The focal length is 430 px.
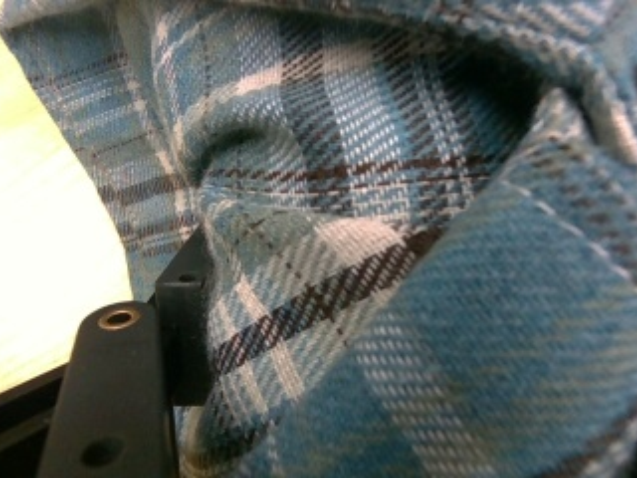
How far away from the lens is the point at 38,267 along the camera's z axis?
0.142m

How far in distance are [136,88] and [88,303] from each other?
0.072 m

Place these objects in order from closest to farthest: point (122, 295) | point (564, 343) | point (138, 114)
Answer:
point (564, 343), point (138, 114), point (122, 295)

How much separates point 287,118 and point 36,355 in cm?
12.1

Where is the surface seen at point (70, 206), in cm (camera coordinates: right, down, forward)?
(-8.4, -1.1, 14.8)

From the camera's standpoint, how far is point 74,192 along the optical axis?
5.88 inches

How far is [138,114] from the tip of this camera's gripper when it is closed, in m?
0.071

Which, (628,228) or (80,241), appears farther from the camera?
(80,241)

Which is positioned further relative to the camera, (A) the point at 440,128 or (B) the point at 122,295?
(B) the point at 122,295

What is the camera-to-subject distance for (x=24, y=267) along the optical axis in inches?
5.56

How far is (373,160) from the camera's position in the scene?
0.209 ft

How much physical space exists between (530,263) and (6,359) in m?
0.151

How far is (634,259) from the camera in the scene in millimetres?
44

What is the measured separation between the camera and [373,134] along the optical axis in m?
0.064

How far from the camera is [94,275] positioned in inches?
5.59

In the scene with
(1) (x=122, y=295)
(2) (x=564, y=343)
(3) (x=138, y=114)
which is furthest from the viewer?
(1) (x=122, y=295)

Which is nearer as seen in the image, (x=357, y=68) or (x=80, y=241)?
(x=357, y=68)

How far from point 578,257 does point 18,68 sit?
191 mm

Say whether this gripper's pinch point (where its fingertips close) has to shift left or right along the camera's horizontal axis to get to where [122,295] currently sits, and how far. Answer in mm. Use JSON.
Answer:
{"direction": "left", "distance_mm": 75}

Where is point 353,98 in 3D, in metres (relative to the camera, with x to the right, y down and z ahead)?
(0.005, -0.020, 0.062)

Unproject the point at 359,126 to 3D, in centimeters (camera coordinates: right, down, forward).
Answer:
(0.6, -1.7, 6.4)

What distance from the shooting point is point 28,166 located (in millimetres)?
150

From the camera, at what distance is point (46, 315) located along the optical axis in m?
0.138

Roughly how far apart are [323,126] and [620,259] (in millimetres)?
42

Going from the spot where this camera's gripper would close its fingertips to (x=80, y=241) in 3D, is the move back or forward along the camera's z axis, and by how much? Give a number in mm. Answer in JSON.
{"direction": "forward", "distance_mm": 32}

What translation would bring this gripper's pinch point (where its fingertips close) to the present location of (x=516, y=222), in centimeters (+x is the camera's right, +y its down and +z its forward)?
(0.9, -0.9, -6.9)
